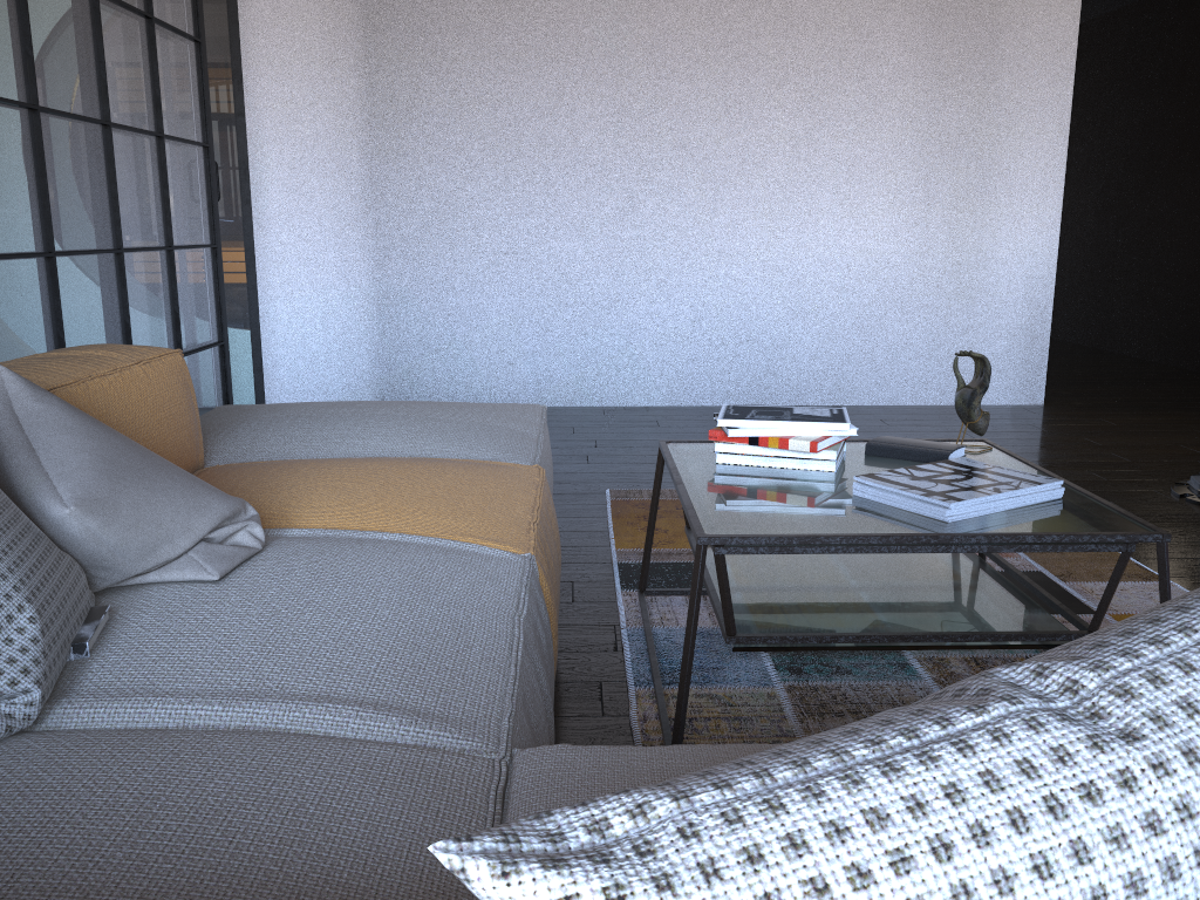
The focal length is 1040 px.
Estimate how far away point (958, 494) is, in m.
1.873
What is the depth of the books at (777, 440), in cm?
218.1
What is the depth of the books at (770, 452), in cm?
220.7
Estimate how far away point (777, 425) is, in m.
2.188
